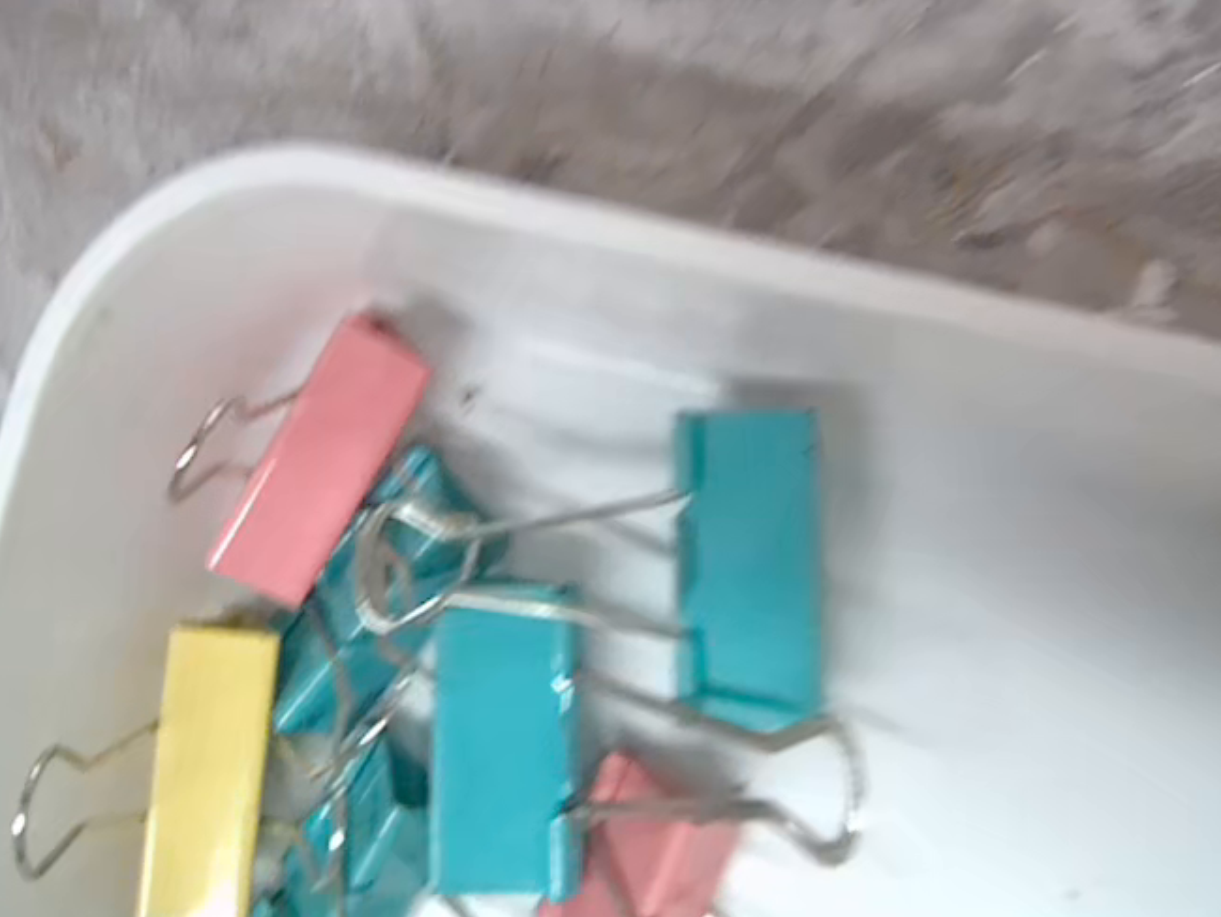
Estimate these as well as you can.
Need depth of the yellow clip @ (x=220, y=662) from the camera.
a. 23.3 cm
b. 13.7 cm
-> a
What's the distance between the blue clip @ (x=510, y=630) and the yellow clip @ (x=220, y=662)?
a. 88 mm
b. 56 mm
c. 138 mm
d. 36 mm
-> b
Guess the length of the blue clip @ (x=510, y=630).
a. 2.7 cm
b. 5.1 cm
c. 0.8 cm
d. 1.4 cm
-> b
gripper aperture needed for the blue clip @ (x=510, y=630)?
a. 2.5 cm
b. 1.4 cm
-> a
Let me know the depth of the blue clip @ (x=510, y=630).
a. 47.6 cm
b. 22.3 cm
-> b
